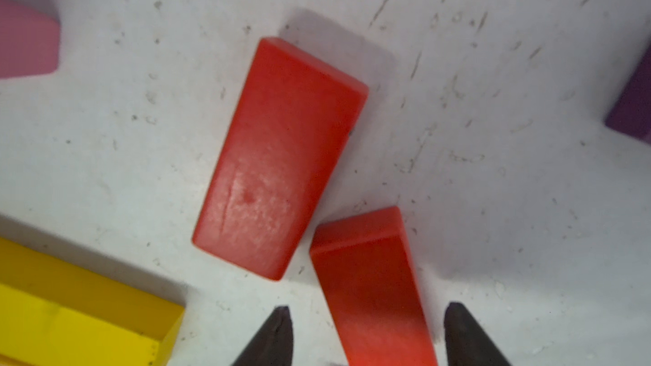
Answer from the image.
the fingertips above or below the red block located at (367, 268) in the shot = below
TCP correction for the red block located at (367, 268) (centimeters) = left by 0 and up by 2
